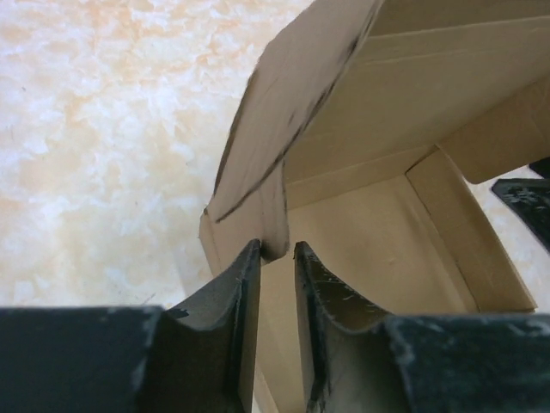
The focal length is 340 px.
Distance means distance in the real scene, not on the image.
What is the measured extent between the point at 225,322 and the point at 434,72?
188 mm

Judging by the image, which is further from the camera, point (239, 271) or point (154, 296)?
point (154, 296)

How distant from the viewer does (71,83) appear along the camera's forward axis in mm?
336

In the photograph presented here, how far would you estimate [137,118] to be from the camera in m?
0.341

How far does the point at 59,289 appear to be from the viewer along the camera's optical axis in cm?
26.6

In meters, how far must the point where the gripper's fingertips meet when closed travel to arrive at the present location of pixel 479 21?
0.144

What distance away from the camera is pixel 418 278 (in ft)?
1.165

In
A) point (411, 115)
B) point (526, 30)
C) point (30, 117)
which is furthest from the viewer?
point (30, 117)

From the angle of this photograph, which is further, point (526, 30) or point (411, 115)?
point (411, 115)

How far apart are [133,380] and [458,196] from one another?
1.247 ft

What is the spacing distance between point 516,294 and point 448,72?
0.783ft

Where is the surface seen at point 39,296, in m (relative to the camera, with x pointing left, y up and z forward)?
(0.189, -0.070, 0.261)

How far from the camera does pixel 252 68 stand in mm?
405

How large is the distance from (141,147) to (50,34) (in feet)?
0.537

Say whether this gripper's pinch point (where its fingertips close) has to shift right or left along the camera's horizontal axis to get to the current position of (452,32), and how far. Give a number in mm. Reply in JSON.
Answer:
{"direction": "right", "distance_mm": 82}

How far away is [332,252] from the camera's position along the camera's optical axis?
340 mm

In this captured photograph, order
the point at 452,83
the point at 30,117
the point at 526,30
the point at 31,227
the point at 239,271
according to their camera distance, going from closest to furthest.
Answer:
1. the point at 239,271
2. the point at 526,30
3. the point at 452,83
4. the point at 31,227
5. the point at 30,117

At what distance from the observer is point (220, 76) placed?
38.9cm

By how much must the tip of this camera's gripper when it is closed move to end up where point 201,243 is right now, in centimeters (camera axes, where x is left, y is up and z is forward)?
(7.3, -1.4, 16.1)

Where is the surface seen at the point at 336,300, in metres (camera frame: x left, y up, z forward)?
(-0.014, -0.024, 0.085)

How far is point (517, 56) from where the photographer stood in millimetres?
209

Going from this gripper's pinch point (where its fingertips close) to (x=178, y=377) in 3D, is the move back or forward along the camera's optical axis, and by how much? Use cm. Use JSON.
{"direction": "back", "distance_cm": 10.6}

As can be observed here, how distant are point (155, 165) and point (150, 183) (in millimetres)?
20

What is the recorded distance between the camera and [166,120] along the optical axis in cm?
34.8

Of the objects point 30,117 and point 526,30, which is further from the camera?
point 30,117

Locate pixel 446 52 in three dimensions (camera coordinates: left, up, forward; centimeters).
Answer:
(-8.8, 8.1, 17.5)

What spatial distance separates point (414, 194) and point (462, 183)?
60mm
